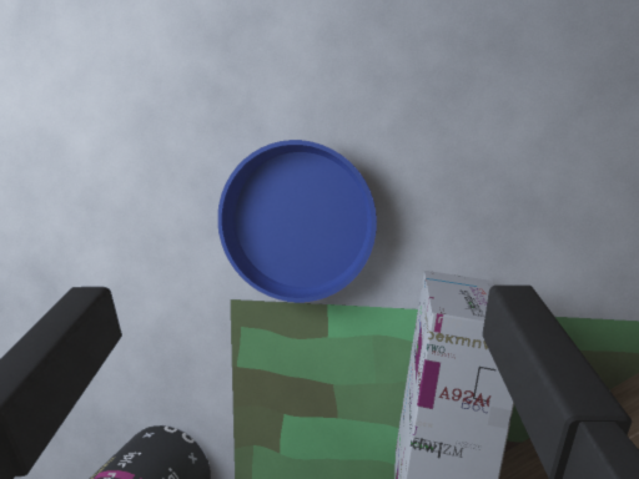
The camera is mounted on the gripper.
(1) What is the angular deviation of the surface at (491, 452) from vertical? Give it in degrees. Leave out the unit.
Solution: 90
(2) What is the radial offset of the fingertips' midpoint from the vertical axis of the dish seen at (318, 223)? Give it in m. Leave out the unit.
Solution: 0.046
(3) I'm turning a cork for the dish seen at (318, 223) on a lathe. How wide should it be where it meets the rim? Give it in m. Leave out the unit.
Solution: 0.101
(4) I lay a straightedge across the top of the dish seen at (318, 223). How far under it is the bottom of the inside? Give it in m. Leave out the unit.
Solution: 0.015
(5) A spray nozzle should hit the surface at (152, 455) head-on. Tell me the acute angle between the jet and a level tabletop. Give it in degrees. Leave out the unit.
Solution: 0
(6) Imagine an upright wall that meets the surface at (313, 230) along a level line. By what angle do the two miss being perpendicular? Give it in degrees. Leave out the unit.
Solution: 0
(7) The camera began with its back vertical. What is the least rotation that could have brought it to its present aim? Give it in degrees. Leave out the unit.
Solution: 77
